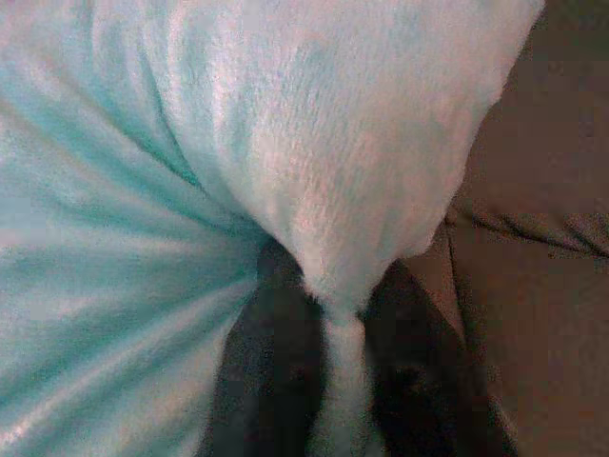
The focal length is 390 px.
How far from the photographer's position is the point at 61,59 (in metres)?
0.10

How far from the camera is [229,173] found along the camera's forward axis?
76 millimetres

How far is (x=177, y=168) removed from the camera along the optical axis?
8.9 cm

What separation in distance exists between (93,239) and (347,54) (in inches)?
2.68

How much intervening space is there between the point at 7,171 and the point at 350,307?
0.273ft

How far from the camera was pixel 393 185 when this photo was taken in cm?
6.4

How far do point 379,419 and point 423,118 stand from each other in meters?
0.05

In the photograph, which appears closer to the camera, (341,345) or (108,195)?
(341,345)

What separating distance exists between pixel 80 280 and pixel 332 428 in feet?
0.20

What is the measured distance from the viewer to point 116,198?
0.296 ft

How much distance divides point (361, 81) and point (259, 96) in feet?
0.06

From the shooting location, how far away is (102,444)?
7.4cm

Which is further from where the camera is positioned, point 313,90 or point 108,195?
point 108,195

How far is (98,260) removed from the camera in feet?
0.28

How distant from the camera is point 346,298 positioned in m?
0.07

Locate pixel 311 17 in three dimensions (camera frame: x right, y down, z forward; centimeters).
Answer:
(0.1, -3.5, 6.5)

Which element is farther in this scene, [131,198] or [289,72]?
[131,198]

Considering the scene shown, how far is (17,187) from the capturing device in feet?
0.29

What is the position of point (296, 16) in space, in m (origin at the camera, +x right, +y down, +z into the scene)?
(-0.001, -0.035, 0.065)

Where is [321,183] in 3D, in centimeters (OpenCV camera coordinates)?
(0.3, -0.7, 6.2)

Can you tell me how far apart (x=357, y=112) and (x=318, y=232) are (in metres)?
0.02
